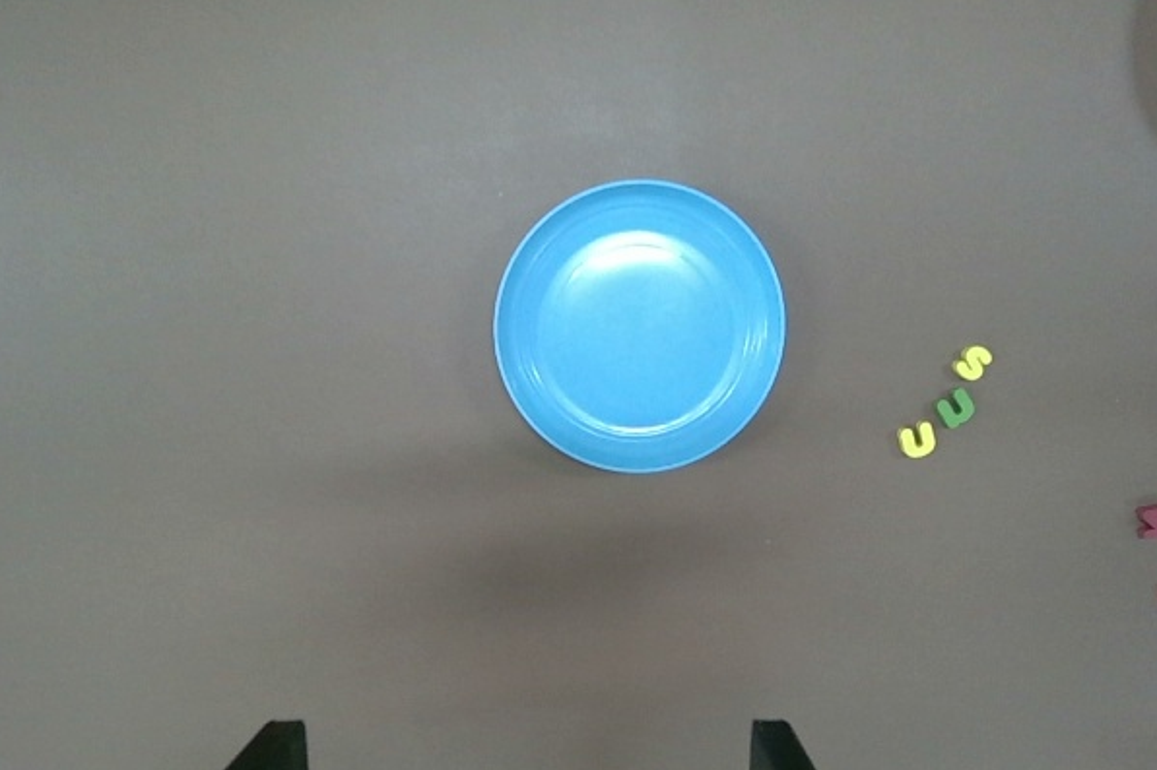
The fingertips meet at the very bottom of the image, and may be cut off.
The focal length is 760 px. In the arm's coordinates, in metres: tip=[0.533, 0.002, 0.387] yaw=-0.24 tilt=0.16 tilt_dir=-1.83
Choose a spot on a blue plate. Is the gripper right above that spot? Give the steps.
Blue plate: pixel (639, 309)
Going straight down, the gripper lands at: (564, 406)
Gap right in the image ≈ 0.054 m
Gap up in the image ≈ 0.067 m
Image right, in the arm's axes = (cos(yaw), sin(yaw)) = (cos(-0.24), sin(-0.24)) = (0.971, -0.238)
Image up, in the arm's axes = (-sin(yaw), cos(yaw)) = (0.238, 0.971)
Move = gap right * image right + gap up * image up = 0.054 * (0.971, -0.238) + 0.067 * (0.238, 0.971) = (0.068, 0.052) m
Target = tip + move = (0.533, 0.002) + (0.068, 0.052) = (0.601, 0.054) m
Distance to move = sqrt(0.068^2 + 0.052^2) = 0.086 m
Lined up (within 0.02 m)? 0.086 >= 0.02, so no
